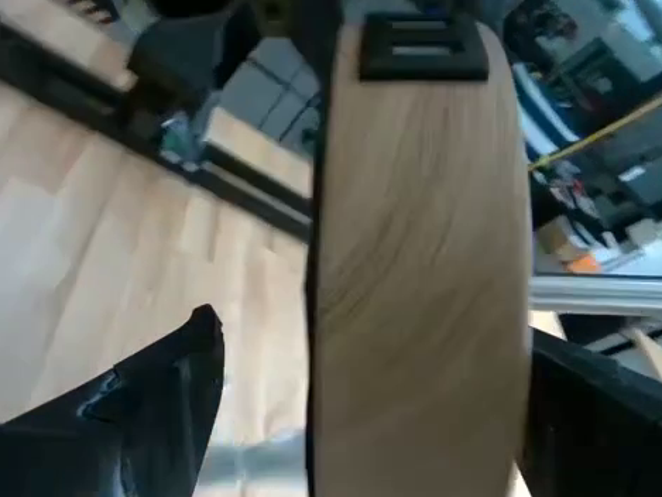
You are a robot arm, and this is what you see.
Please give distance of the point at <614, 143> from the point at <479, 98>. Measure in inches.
172.4 in

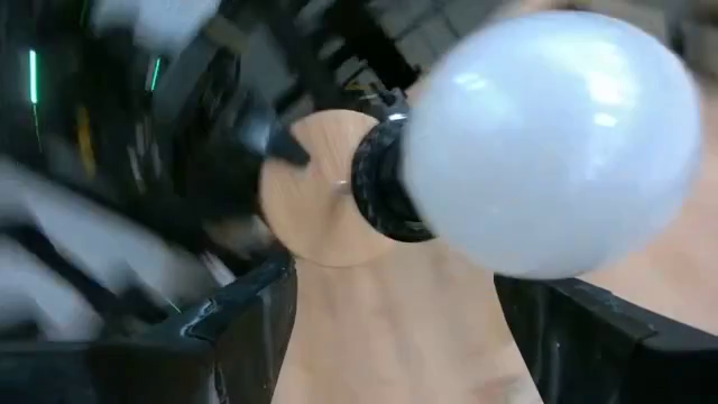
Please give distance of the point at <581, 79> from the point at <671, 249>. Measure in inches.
15.3 in

